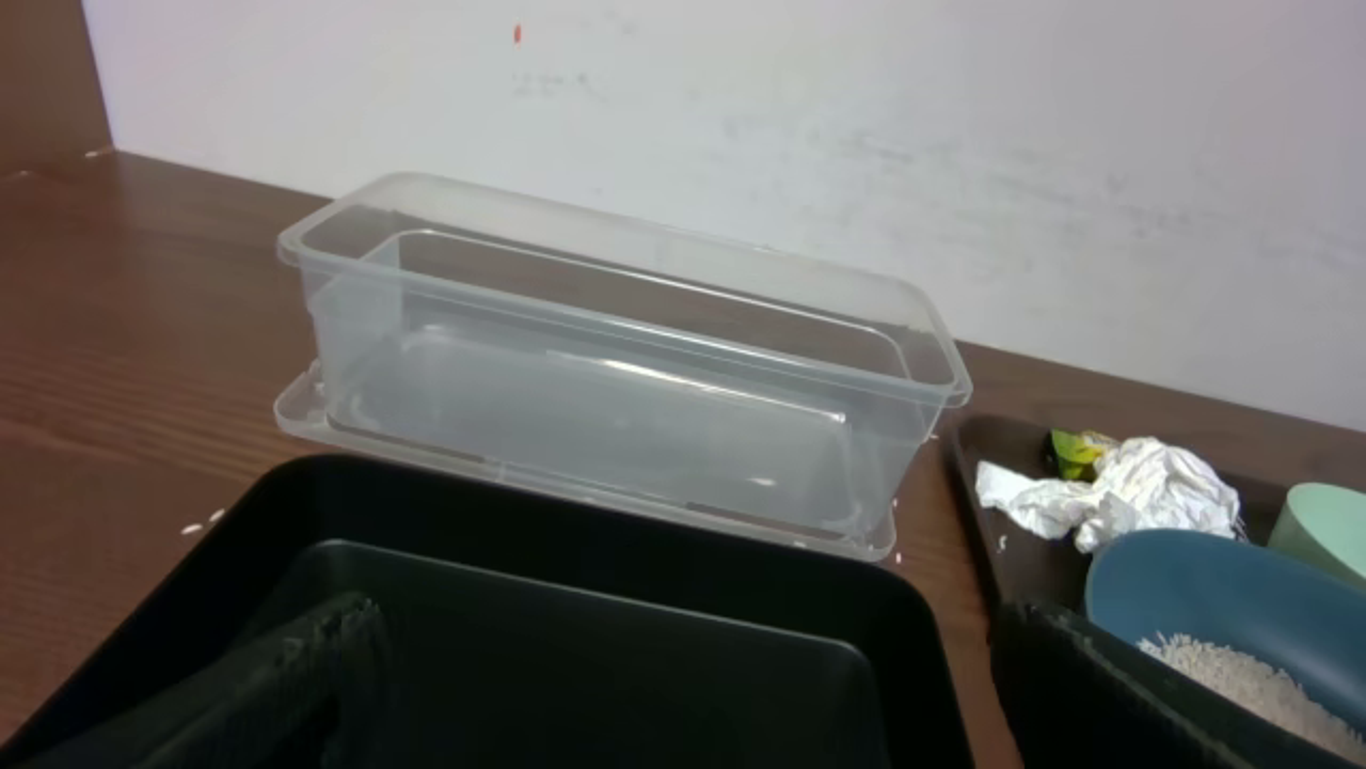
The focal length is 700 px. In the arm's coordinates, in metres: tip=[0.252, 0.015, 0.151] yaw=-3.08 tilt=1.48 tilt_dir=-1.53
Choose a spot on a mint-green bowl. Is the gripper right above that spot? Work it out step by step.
Mint-green bowl: pixel (1320, 524)
Where the gripper would land: below the image
Offset right in the image: about 0.376 m
Offset up in the image: about 0.220 m
Image right, in the arm's axes = (cos(yaw), sin(yaw)) = (cos(-3.08), sin(-3.08)) = (-0.998, -0.062)
Image up, in the arm's axes = (-sin(yaw), cos(yaw)) = (0.062, -0.998)
Move = offset right * image right + offset up * image up = 0.376 * (-0.998, -0.062) + 0.220 * (0.062, -0.998) = (-0.362, -0.243) m
Target = tip + move = (0.252, 0.015) + (-0.362, -0.243) = (-0.110, -0.228) m
Distance to move = sqrt((-0.362)^2 + (-0.243)^2) = 0.436 m
Lined up (within 0.02 m)? 0.436 >= 0.02, so no
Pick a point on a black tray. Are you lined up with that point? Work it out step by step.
Black tray: pixel (613, 639)
Where the gripper would land: below the image
Offset right in the image: about 0.004 m
Offset up in the image: about 0.123 m
Image right, in the arm's axes = (cos(yaw), sin(yaw)) = (cos(-3.08), sin(-3.08)) = (-0.998, -0.062)
Image up, in the arm's axes = (-sin(yaw), cos(yaw)) = (0.062, -0.998)
Move = offset right * image right + offset up * image up = 0.004 * (-0.998, -0.062) + 0.123 * (0.062, -0.998) = (0.004, -0.123) m
Target = tip + move = (0.252, 0.015) + (0.004, -0.123) = (0.256, -0.108) m
Distance to move = sqrt(0.004^2 + (-0.123)^2) = 0.123 m
Lined up (within 0.02 m)? 0.123 >= 0.02, so no
